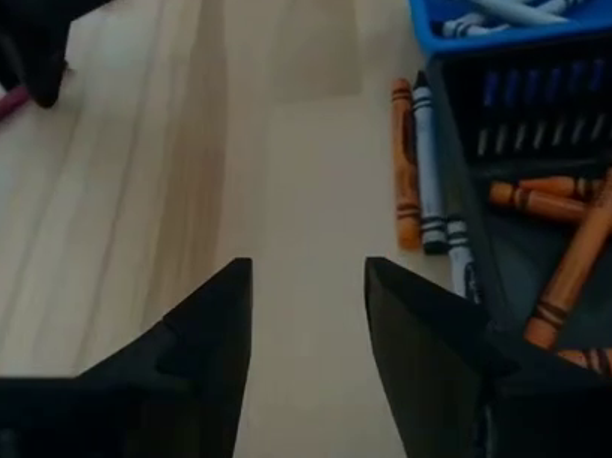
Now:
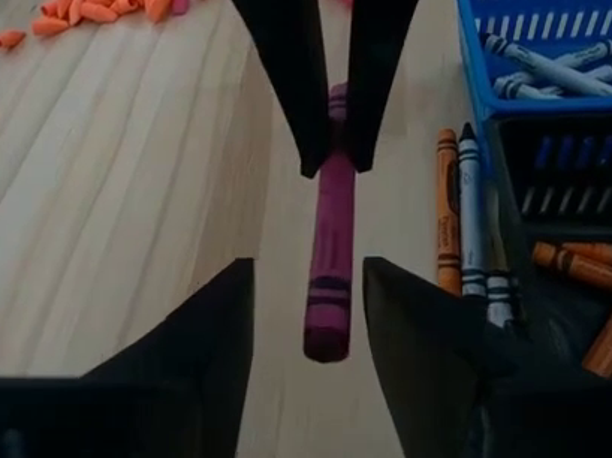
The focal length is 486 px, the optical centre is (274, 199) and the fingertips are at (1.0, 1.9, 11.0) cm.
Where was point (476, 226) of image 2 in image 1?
[434, 173]
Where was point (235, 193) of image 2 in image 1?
[193, 168]
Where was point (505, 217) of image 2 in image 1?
[452, 161]
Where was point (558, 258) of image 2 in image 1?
[516, 196]
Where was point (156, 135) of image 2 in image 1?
[110, 116]
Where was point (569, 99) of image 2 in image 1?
[509, 31]
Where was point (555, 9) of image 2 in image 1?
out of view
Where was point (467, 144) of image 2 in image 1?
[421, 92]
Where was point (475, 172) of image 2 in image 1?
[430, 119]
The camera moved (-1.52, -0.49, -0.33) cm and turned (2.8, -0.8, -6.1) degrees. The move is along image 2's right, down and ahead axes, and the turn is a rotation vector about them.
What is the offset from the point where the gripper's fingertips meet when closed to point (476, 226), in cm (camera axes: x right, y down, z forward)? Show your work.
Match in image 1: (434, 173)
Lens distortion: small
Without the rotation = (434, 173) rotated by (-2.8, 0.8, 6.1) degrees = (442, 214)
Parallax in x = 442 - 476 = -34 px
Pixels from centre = 442 - 274 = 168 px
Depth = (focal length * move right - pixels from centre * move ahead) / parallax = (486 * (-1.52) - 168 * (-0.33)) / (-34) = (-738.72 - (-55.44)) / (-34) = -683.28 / (-34) = 20.1 cm
Right of the camera = (x - centre x) * depth / focal length = (476 - 274) * 20.1 / 486 = 8.4 cm
Down from the camera = (y - centre y) * depth / focal length = (226 - 199) * 20.1 / 486 = 1.1 cm
From the fingertips = (right, down, depth) - fingertips = (8.4, 1.1, 20.1) - (1.0, 1.9, 11.0) = (7.4, -0.8, 9.1) cm
Between the fingers? no
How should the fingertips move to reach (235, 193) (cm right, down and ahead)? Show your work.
Match in image 1: (193, 168)
Lens distortion: small
Without the rotation = (193, 168) rotated by (-2.8, 0.8, 6.1) degrees = (203, 184)
Parallax in x = 203 - 235 = -32 px
Pixels from centre = 203 - 274 = -71 px
Depth = (focal length * move right - pixels from centre * move ahead) / parallax = (486 * (-1.52) - (-71) * (-0.33)) / (-32) = (-738.72 - 23.43) / (-32) = -762.15 / (-32) = 23.8 cm
Right of the camera = (x - centre x) * depth / focal length = (235 - 274) * 23.8 / 486 = -1.9 cm
Down from the camera = (y - centre y) * depth / focal length = (193 - 199) * 23.8 / 486 = -0.3 cm
From the fingertips = (right, down, depth) - fingertips = (-1.9, -0.3, 23.8) - (1.0, 1.9, 11.0) = (-2.9, -2.2, 12.8) cm
Between the fingers? no
